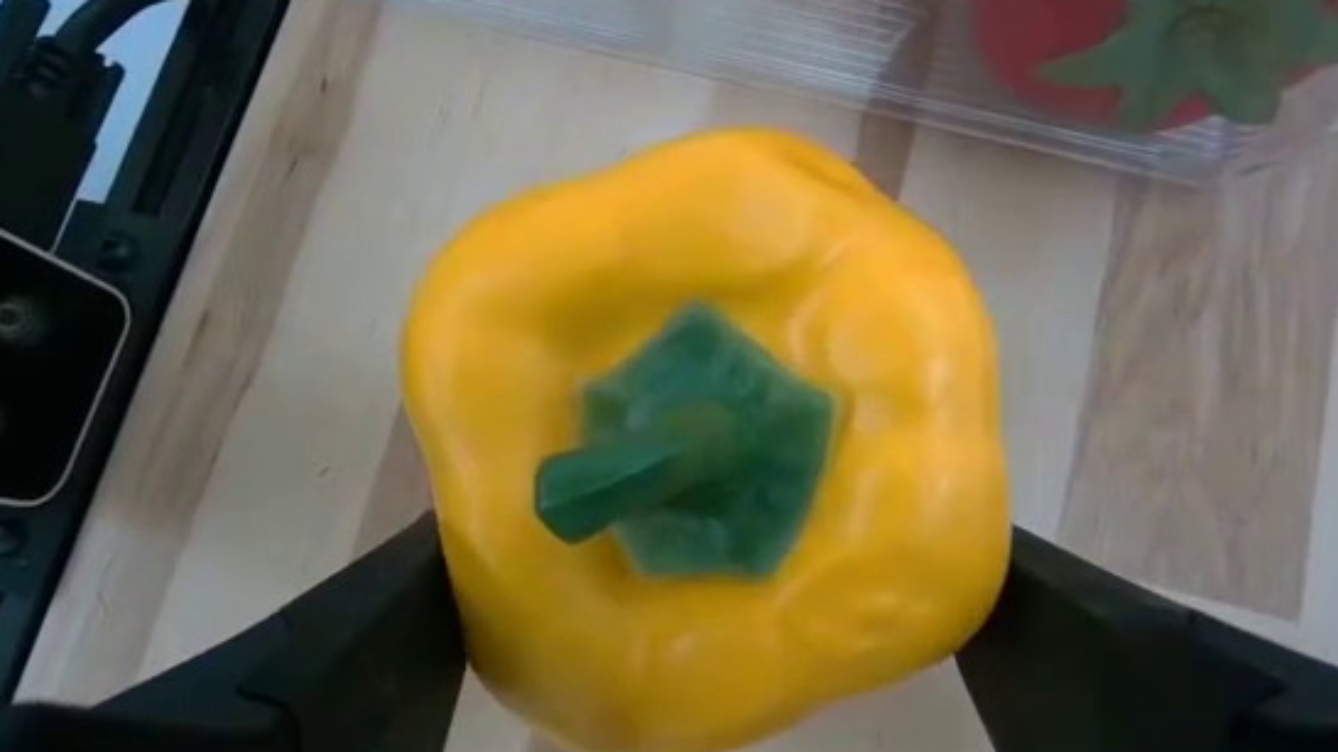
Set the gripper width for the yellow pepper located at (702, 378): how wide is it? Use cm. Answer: 6.0 centimetres
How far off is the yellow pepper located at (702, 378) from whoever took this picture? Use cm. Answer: 8.0 centimetres
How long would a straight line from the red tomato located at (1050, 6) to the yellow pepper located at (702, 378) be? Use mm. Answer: 105 millimetres
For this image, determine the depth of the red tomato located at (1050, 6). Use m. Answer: 0.133 metres
